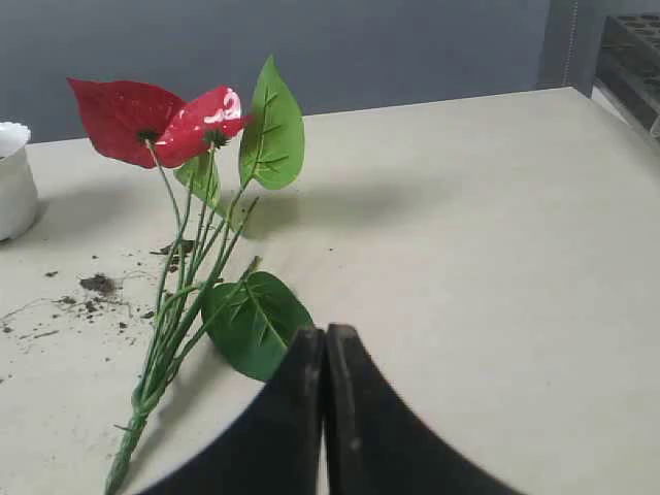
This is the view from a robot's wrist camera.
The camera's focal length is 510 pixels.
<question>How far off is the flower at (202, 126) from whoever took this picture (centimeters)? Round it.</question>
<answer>42 cm from the camera.</answer>
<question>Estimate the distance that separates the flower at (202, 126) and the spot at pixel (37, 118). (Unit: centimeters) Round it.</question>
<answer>They're about 52 cm apart.</answer>
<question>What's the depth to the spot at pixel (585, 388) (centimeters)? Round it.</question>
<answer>Estimated at 31 cm.</answer>
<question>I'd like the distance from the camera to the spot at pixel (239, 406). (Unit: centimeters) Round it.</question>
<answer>The camera is 32 cm from the spot at pixel (239, 406).</answer>
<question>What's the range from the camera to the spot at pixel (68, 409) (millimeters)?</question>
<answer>325 mm.</answer>
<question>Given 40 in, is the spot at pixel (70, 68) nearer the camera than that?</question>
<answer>yes</answer>
